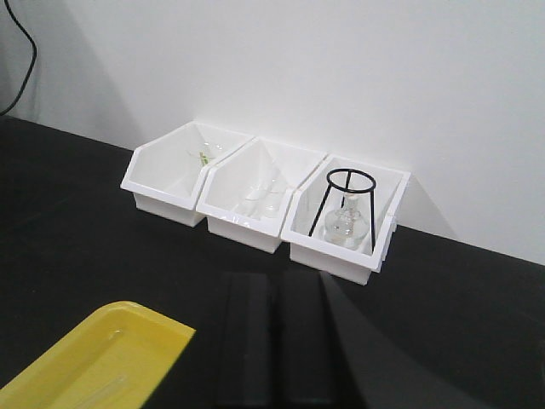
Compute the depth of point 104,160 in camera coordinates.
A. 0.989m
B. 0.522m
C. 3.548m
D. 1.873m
A.
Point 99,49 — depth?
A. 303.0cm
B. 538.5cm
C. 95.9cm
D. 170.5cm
C.
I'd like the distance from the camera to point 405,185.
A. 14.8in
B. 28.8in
B.
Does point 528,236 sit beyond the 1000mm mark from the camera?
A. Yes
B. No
B.
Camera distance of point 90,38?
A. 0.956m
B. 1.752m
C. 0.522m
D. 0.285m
A.
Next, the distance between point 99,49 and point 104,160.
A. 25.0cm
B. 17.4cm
A.
